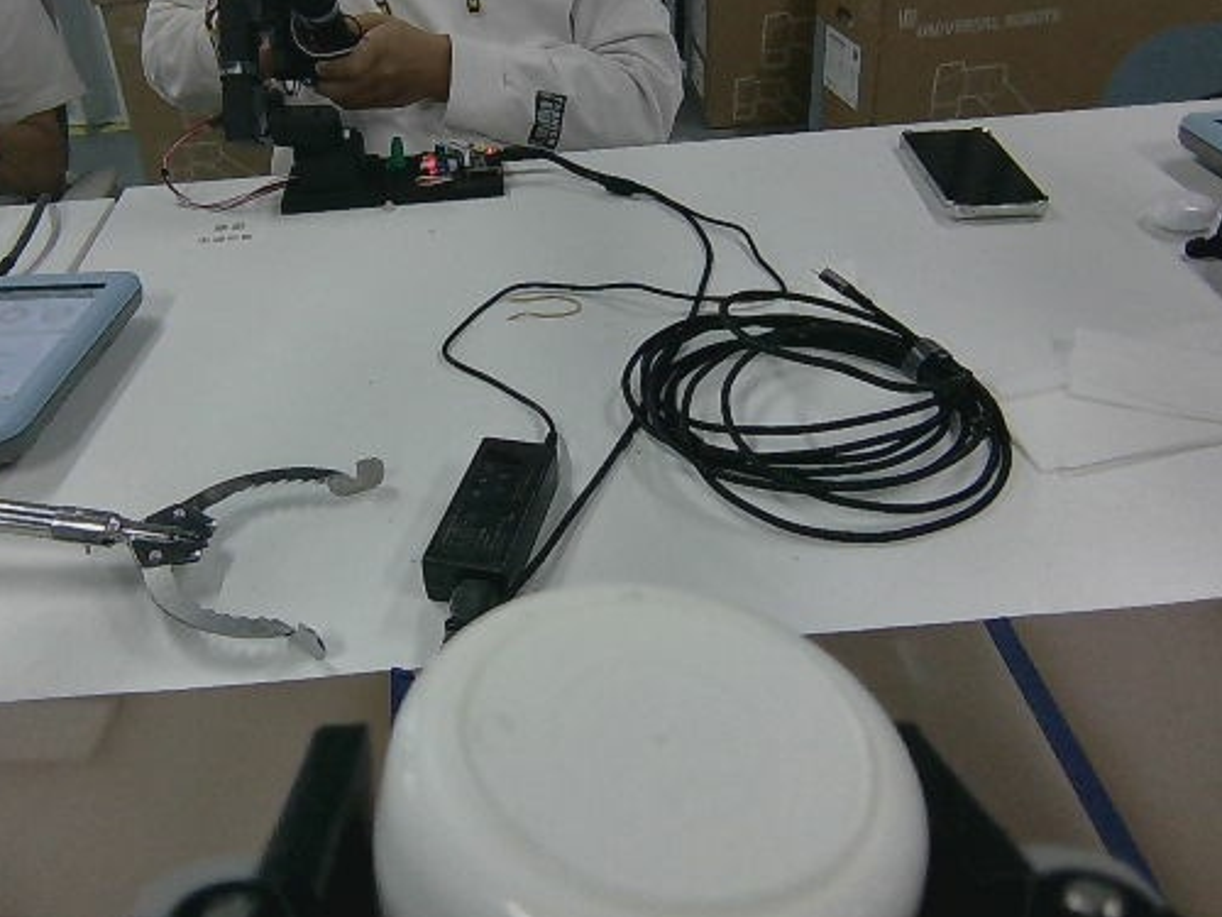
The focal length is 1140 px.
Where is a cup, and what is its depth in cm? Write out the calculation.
Position in the image: (648, 808)
Opposite edges: (384, 769), (915, 769)
Size in pixels = 915 − 384 = 531 px
True size ≈ 5.9 cm
Distance from the camera = focal length × true size ÷ size in pixels = 1140 × 5.9 ÷ 531 = 12.7 cm
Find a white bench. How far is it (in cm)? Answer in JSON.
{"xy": [722, 558], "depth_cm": 60.2}
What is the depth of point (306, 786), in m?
0.136
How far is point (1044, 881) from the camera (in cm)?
11.1
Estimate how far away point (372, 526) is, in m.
0.641
